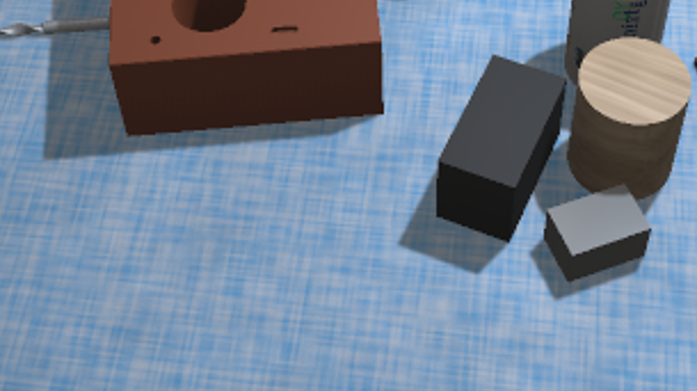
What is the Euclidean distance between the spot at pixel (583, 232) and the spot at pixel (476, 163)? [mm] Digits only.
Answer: 58
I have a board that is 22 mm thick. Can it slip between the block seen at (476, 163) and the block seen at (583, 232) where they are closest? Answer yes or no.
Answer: No
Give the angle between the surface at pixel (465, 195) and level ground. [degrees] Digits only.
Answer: 90
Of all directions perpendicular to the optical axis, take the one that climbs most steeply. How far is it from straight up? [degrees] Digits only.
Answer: 56
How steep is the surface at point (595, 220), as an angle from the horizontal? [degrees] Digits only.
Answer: 0
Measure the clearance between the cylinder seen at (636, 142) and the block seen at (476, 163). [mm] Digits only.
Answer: 6
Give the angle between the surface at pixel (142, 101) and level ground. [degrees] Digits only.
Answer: 90
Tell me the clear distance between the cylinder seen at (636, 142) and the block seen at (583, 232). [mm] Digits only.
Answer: 6
